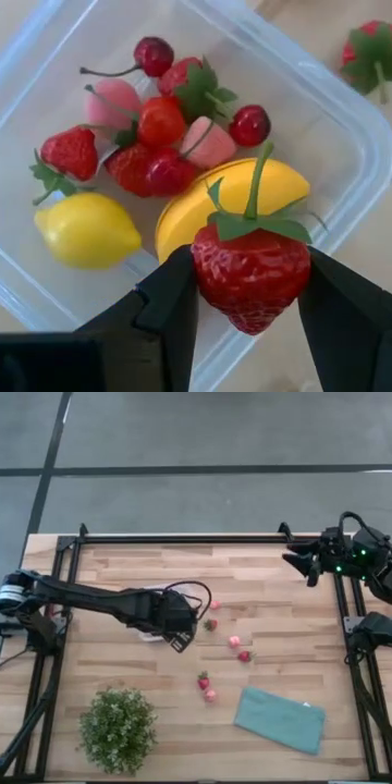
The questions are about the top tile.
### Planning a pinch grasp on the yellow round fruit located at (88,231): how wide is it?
4.7 cm

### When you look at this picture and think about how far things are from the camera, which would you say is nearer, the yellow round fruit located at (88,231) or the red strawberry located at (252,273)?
The red strawberry

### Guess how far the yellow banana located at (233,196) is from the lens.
18.4 cm

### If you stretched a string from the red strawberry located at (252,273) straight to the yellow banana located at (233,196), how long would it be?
10.1 cm

